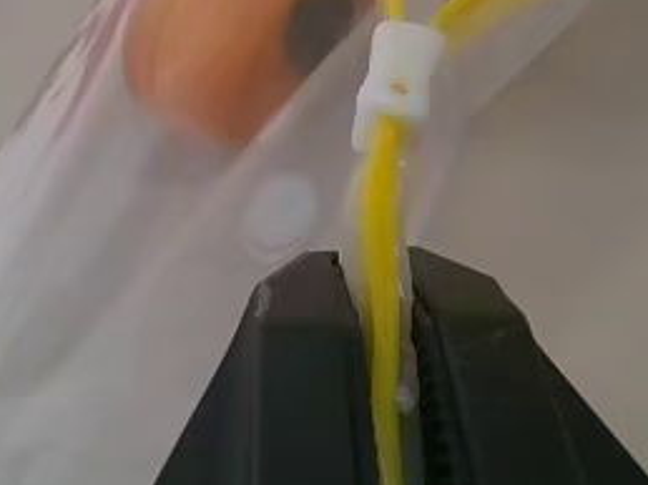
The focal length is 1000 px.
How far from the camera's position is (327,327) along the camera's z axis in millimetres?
76

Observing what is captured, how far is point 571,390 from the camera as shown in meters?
0.073

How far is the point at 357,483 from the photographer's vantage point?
65mm

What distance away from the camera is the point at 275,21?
190 mm

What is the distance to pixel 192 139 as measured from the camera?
0.186 m

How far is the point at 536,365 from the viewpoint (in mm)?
74

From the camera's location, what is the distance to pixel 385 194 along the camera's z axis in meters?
0.087
